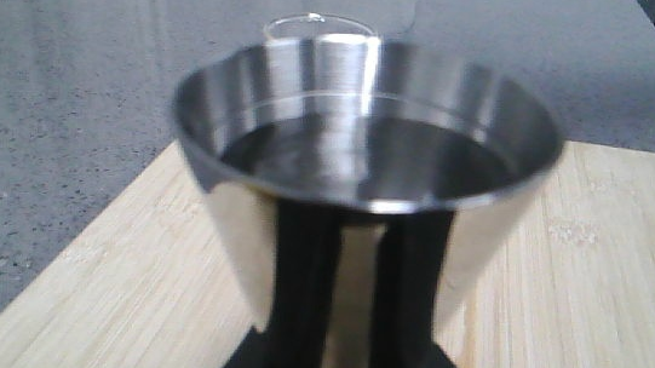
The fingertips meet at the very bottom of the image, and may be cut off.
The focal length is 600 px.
the jigger located at (367,168) in-plane gripper correction:
right: 0.00 metres; up: 0.04 metres
camera depth of the jigger located at (367,168):
0.10 metres
